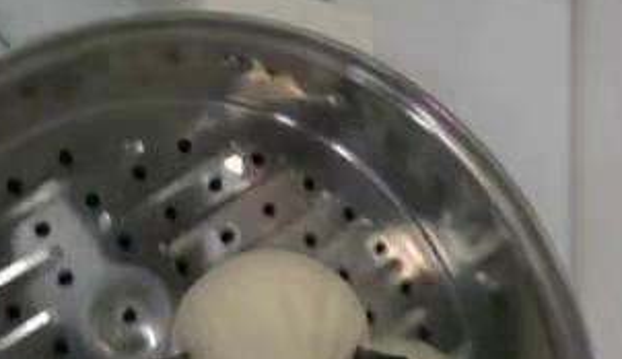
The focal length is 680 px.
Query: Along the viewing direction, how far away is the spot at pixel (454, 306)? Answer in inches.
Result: Roughly 12.6 in.
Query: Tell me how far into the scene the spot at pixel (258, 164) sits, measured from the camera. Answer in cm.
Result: Approximately 32.4 cm.
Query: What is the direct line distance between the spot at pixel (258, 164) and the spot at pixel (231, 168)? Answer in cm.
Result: Around 1.3 cm, point to point.
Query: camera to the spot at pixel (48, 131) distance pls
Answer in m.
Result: It's 0.284 m away.
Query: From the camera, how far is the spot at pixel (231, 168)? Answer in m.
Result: 0.318 m or so.
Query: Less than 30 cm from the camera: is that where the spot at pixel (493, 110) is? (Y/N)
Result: N
